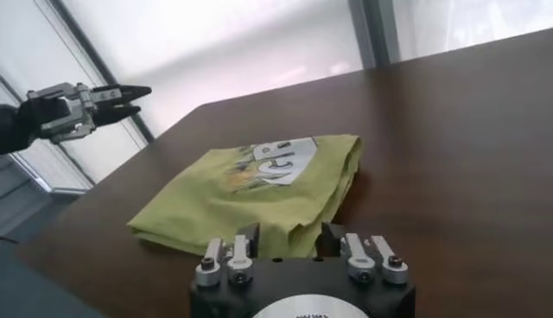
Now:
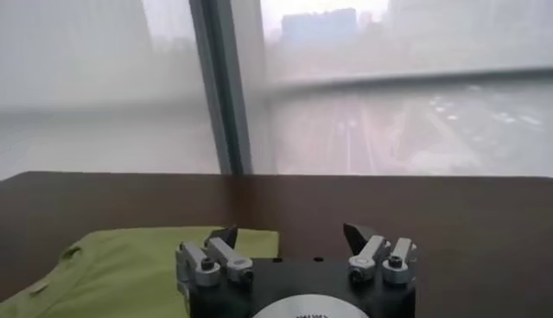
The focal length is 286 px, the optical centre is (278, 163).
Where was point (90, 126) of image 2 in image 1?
[236, 58]
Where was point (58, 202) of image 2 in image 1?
[238, 118]
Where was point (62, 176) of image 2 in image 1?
[228, 103]
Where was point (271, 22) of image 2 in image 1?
out of view
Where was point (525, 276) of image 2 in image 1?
out of view
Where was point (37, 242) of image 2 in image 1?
[241, 142]
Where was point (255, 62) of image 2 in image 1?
out of view
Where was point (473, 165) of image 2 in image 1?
out of view
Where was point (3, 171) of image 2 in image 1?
[177, 114]
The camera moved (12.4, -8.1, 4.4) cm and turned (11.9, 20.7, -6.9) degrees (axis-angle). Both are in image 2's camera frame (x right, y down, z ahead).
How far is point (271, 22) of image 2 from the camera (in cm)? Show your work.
Same point in image 1: out of view, so can't triangulate
Depth: about 67.9 cm
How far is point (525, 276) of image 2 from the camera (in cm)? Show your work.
Same point in image 1: out of view, so can't triangulate
Depth: about 30.8 cm
